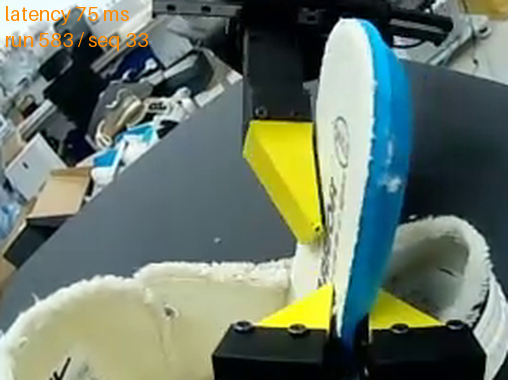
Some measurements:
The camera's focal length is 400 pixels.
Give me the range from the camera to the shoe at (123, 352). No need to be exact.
about 14 cm
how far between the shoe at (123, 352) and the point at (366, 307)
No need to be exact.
about 10 cm
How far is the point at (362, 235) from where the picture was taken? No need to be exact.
about 9 cm
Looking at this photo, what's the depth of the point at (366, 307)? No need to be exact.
about 9 cm
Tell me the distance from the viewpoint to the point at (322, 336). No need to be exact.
about 9 cm
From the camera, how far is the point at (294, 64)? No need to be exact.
about 14 cm
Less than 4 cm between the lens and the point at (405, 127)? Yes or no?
no
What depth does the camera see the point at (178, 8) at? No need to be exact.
about 15 cm
